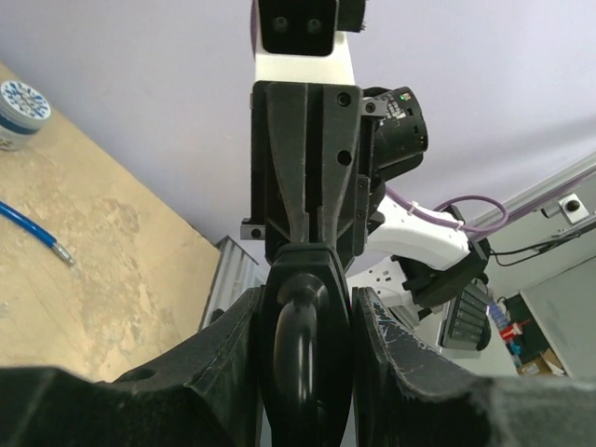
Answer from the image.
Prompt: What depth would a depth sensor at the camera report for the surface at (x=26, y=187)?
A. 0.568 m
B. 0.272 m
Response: A. 0.568 m

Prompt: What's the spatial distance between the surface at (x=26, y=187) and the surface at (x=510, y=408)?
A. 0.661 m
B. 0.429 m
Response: A. 0.661 m

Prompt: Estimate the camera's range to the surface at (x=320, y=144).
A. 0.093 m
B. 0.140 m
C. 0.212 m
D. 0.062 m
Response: C. 0.212 m

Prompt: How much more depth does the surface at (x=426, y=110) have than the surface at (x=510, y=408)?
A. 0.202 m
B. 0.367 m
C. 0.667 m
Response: C. 0.667 m

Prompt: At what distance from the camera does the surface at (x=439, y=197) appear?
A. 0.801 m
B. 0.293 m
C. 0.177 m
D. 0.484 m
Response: A. 0.801 m

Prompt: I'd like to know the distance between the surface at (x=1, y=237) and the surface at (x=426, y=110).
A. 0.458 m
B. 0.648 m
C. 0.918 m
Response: B. 0.648 m

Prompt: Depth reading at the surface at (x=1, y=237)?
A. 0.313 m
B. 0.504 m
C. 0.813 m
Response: B. 0.504 m

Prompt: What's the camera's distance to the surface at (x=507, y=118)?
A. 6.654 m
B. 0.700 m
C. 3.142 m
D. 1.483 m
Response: B. 0.700 m

